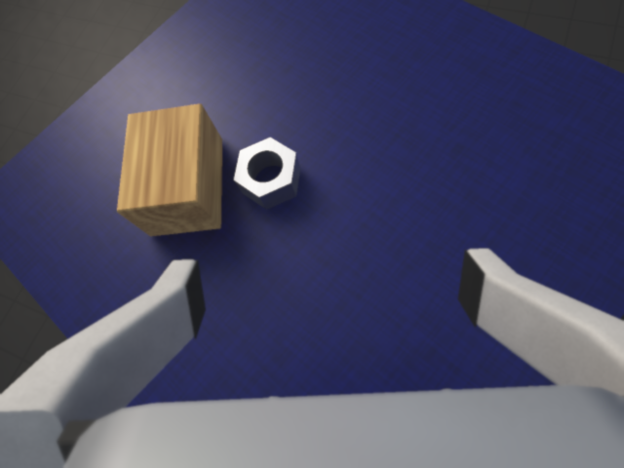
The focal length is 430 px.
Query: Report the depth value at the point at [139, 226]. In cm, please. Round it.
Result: approx. 28 cm
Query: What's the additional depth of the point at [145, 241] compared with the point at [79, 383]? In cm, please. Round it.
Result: approx. 20 cm
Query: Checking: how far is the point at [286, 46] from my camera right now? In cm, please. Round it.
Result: approx. 34 cm
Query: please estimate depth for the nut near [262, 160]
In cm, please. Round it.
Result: approx. 30 cm
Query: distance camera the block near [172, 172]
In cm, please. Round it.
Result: approx. 26 cm
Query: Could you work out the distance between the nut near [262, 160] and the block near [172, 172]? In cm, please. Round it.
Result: approx. 6 cm
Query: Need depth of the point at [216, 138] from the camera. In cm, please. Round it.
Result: approx. 30 cm
